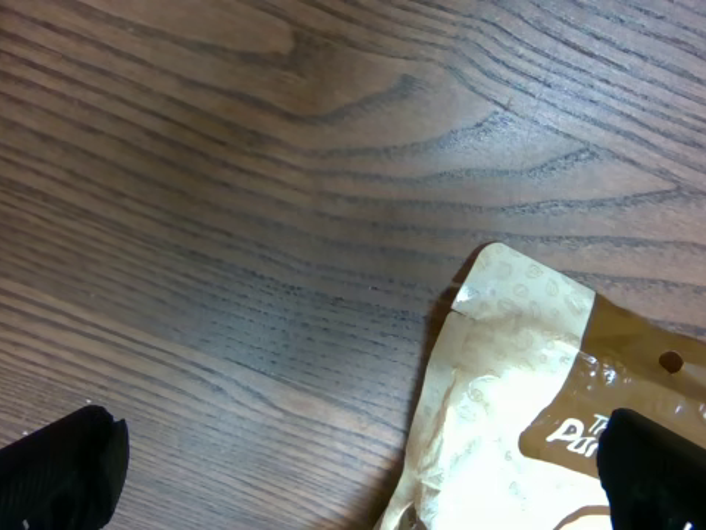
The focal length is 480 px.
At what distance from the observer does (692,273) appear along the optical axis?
0.542ft

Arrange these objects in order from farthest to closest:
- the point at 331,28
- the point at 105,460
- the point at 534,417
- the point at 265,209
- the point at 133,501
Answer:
1. the point at 133,501
2. the point at 534,417
3. the point at 265,209
4. the point at 331,28
5. the point at 105,460

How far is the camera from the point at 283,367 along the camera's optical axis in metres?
0.19

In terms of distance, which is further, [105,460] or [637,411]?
[637,411]

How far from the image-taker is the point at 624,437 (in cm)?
8.6

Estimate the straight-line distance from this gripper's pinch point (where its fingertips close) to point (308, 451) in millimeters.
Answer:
116

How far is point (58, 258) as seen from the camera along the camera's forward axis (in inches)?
7.04

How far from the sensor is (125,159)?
165 millimetres

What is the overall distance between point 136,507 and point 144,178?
154 millimetres

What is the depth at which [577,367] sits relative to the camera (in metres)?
0.18

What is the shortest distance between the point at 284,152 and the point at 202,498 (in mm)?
159

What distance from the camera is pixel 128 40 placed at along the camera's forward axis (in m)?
0.15

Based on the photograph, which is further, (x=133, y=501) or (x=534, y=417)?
(x=133, y=501)

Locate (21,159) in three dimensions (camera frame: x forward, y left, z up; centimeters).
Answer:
(16.7, 11.8, 3.8)

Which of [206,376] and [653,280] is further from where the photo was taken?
[206,376]

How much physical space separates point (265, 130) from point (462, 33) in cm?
6.9

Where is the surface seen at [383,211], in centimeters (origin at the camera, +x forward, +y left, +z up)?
(16.5, -1.0, 1.9)

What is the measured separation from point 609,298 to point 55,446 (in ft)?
0.56

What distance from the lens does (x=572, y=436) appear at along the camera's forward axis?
0.613 ft

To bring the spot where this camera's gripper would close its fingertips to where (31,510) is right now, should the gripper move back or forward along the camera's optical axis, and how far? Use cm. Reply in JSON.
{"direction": "back", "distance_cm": 2.5}

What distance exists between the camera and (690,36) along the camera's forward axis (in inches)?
5.59

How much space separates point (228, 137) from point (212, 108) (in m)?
0.01

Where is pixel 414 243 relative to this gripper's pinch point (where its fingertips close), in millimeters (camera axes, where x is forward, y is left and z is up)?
(73, -24, 41)

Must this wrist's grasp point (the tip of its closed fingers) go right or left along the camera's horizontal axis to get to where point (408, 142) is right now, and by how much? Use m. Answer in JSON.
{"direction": "right", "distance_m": 0.020}

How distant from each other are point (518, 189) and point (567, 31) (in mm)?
49

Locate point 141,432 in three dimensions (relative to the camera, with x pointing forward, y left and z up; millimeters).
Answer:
(203, 91, -72)

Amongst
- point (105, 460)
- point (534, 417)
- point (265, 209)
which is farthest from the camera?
point (534, 417)
